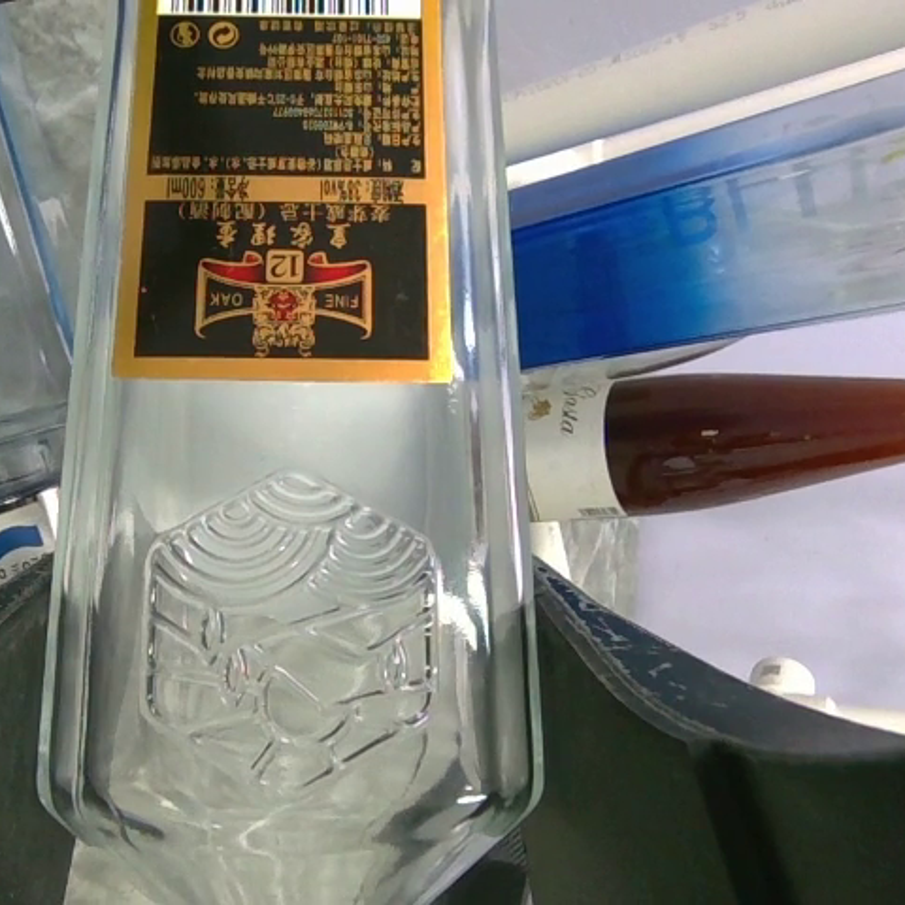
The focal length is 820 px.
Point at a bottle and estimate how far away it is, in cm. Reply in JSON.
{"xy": [892, 197], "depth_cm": 24.2}
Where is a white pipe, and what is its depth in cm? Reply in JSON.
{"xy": [553, 123], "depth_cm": 28.3}
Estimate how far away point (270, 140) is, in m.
0.116
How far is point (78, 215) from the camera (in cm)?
29.6
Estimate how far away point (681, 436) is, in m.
0.402
